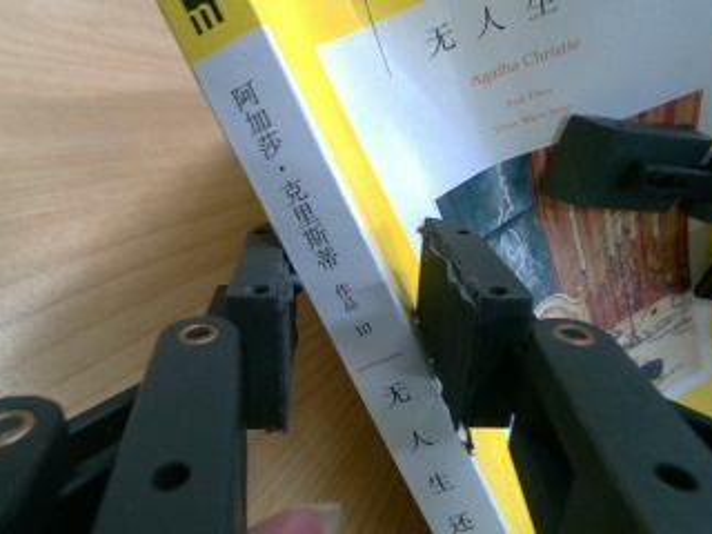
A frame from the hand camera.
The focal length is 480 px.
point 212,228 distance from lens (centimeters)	18.2
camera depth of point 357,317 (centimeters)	9.9
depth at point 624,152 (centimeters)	14.1
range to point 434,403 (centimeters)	10.2
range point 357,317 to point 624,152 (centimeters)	9.7
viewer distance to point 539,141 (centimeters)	15.5
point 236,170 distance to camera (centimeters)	20.8
